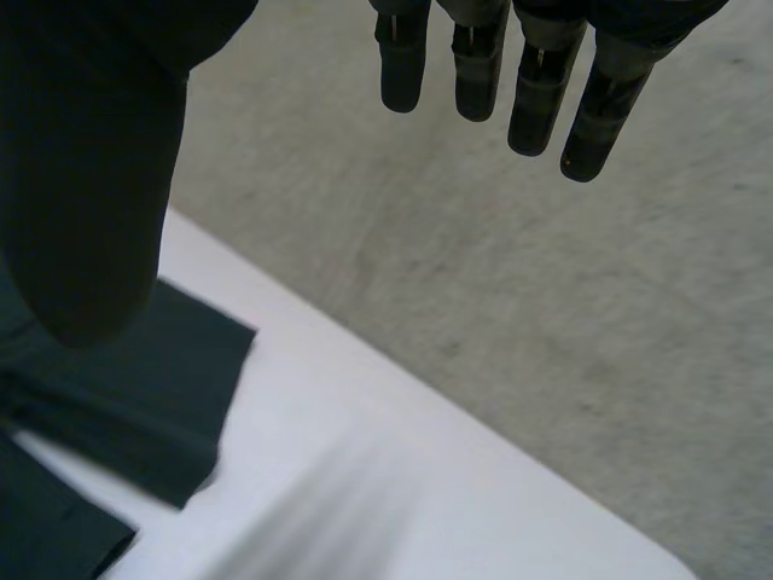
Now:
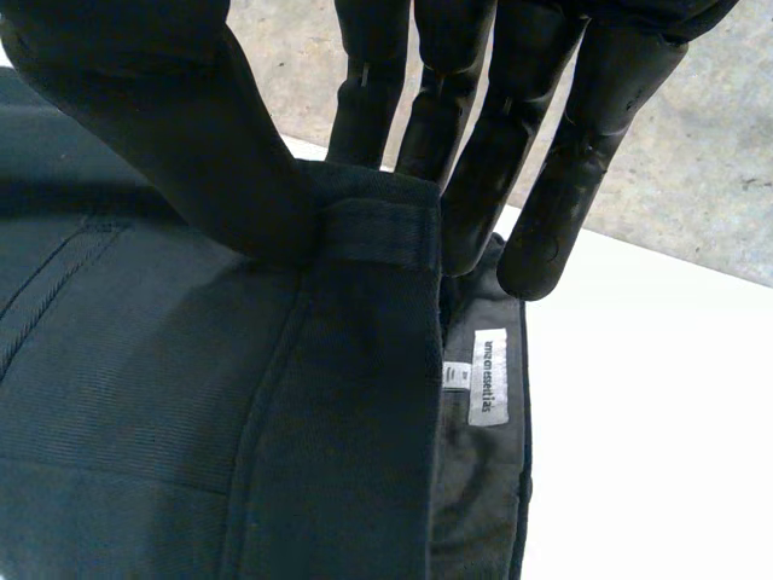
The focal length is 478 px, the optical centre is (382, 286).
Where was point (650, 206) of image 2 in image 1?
[512, 403]
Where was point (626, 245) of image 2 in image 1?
[485, 432]
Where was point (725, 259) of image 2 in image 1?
[560, 463]
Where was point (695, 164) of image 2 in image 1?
[549, 382]
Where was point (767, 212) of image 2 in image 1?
[595, 435]
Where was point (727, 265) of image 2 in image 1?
[561, 468]
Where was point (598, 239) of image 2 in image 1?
[463, 422]
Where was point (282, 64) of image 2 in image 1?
[249, 196]
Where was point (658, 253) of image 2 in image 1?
[510, 444]
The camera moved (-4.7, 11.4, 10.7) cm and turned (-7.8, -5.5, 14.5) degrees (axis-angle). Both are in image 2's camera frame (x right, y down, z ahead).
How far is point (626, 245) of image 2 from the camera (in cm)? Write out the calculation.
Same point in image 1: (485, 432)
Lens distortion: small
With the camera's turn undone = (485, 432) rotated by (7.8, 5.5, -14.5) degrees = (556, 331)
Shift in y = 331 − 245 = 86 px
Pixels from centre = 331 − 286 = 45 px
Depth = (focal length × move down − pixels from centre × move ahead) ÷ shift = (478 × 11.4 − 45 × 10.7) ÷ 86 = (5449.2 − 481.5) ÷ 86 = 4967.7 ÷ 86 = 57.8 cm
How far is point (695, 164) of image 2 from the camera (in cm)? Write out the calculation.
Same point in image 1: (549, 382)
Lens distortion: small
With the camera's turn undone = (549, 382) rotated by (7.8, 5.5, -14.5) degrees = (611, 267)
Shift in y = 267 − 164 = 103 px
Pixels from centre = 267 − 286 = -19 px
Depth = (focal length × move down − pixels from centre × move ahead) ÷ shift = (478 × 11.4 − (-19) × 10.7) ÷ 103 = (5449.2 − (-203.3)) ÷ 103 = 5652.5 ÷ 103 = 54.9 cm
